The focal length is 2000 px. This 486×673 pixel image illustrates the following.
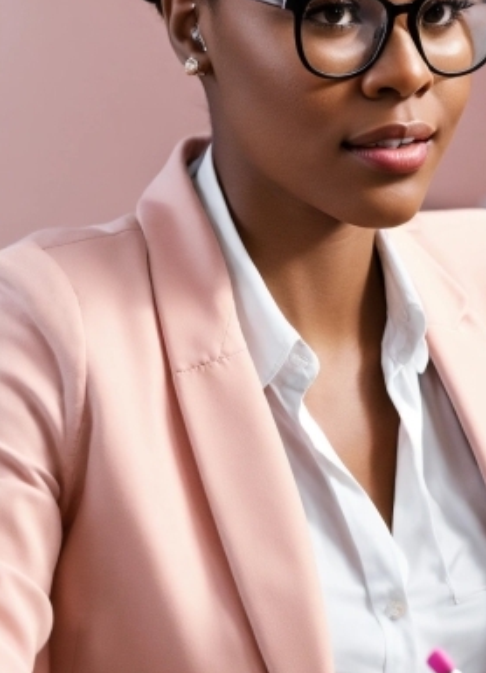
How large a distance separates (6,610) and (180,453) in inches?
6.2

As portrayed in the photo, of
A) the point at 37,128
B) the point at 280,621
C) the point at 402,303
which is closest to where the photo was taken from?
the point at 280,621

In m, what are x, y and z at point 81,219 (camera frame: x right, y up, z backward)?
(-0.40, 0.29, -5.00)

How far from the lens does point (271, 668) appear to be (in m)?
1.16

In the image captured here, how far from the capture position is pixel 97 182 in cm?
501

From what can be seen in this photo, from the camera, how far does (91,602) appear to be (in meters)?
1.19

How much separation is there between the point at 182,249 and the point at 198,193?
88 millimetres

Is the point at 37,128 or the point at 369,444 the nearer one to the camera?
the point at 369,444

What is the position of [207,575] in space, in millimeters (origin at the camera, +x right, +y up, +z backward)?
(-21, -141, -1178)

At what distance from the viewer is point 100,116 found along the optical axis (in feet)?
16.4

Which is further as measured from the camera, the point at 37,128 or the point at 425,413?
the point at 37,128

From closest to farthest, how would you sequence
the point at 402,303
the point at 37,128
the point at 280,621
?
1. the point at 280,621
2. the point at 402,303
3. the point at 37,128

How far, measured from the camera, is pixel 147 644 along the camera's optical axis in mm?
1177

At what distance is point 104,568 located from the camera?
1183 millimetres

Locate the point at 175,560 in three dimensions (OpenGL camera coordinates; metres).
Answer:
(-0.04, -0.13, -1.17)

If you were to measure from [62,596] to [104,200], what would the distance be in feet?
12.7

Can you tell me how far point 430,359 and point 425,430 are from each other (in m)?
0.05

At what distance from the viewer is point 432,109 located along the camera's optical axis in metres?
1.22

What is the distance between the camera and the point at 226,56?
4.21 ft

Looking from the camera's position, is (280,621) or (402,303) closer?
(280,621)

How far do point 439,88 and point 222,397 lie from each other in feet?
0.76

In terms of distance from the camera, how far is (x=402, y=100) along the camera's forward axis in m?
1.20

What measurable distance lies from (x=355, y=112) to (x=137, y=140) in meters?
3.87
